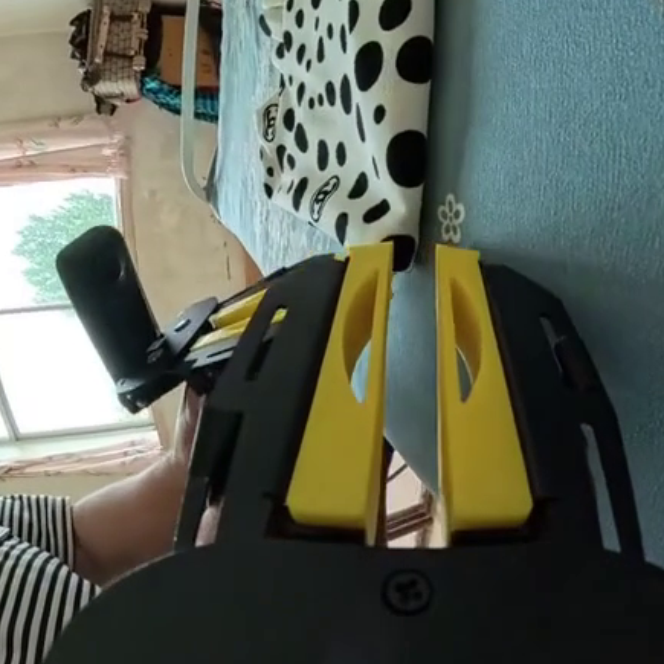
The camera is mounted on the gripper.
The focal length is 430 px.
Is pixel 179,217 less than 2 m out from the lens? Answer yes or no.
No
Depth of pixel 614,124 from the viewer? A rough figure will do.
Measured from the camera, pixel 614,124 is 0.1 m away.
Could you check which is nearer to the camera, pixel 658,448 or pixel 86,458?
Between pixel 658,448 and pixel 86,458, the one more in the foreground is pixel 658,448.
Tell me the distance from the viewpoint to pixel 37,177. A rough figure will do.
The depth at pixel 37,177 is 3.0 m.
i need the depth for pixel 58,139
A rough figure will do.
Relative to the camera, pixel 58,139 sits at a depth of 2.9 m.
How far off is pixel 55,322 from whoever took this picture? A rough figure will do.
In this image, the depth of pixel 55,322 is roughly 3.8 m.
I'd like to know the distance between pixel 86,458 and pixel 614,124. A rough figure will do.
A string stretched from pixel 86,458 to pixel 614,124 would measure 5.0 m.
